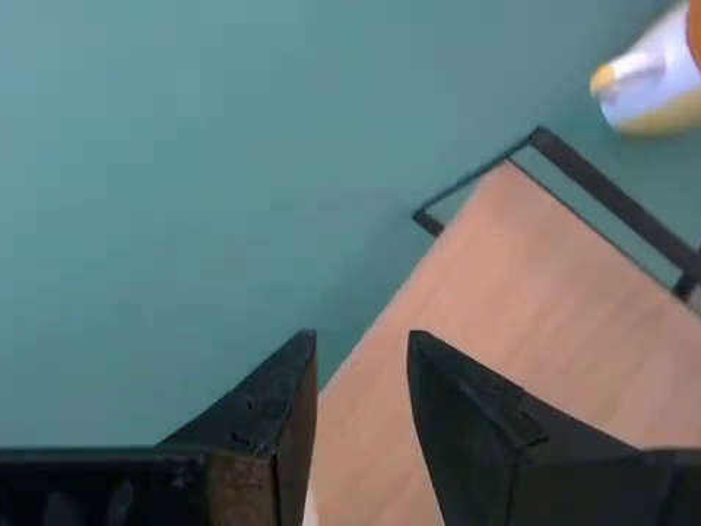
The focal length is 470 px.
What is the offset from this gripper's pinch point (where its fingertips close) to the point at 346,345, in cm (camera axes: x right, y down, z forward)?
(-0.6, 4.4, 25.9)

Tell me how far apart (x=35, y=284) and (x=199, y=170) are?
14.7 centimetres

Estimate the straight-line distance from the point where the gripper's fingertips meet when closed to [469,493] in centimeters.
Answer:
4.2

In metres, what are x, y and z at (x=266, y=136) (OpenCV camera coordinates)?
(-0.067, -0.100, 0.374)

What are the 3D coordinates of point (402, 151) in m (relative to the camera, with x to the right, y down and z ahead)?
(0.042, -0.092, 0.393)

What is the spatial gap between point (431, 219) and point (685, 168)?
9.68 inches

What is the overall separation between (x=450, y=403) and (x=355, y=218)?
1.005 feet

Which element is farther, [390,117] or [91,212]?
[390,117]

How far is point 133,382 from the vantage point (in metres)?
0.34

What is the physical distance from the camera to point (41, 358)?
1.074 feet

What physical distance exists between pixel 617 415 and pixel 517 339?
0.06 m

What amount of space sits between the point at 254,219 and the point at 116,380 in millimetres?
158

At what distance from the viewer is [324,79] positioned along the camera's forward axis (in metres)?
0.39

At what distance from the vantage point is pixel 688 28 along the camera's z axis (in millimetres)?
337

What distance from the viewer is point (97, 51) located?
35.6 cm

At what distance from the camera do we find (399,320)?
0.23 meters

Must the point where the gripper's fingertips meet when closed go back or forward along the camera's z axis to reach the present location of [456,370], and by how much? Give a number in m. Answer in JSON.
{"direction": "back", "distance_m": 0.026}

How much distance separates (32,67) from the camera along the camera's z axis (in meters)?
0.35

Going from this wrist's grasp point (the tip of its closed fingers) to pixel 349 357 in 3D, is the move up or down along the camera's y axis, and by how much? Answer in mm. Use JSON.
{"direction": "down", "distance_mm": 25}

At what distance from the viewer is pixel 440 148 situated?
399 mm

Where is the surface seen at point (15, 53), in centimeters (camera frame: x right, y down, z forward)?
(-25.7, -16.1, 34.5)

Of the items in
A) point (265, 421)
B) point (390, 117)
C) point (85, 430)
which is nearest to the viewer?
point (265, 421)

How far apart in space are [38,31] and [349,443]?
14.95 inches

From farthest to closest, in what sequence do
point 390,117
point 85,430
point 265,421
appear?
point 390,117 → point 85,430 → point 265,421

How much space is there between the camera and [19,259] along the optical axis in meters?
0.33

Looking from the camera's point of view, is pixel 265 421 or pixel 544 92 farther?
pixel 544 92
